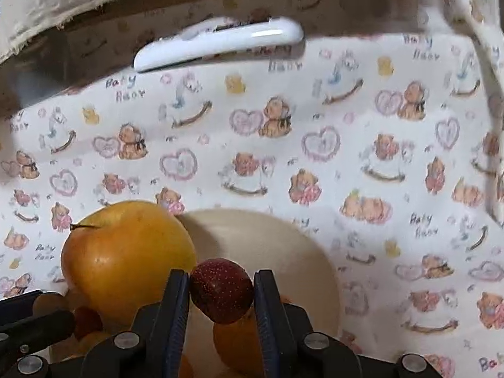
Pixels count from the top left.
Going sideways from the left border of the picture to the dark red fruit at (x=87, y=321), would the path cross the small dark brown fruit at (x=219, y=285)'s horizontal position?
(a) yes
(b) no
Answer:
b
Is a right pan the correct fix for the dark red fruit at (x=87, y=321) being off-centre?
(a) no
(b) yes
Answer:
a
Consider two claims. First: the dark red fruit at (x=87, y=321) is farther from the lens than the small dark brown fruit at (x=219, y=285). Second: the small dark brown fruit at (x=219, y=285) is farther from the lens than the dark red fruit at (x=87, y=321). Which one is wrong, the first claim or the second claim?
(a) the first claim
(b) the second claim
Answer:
b
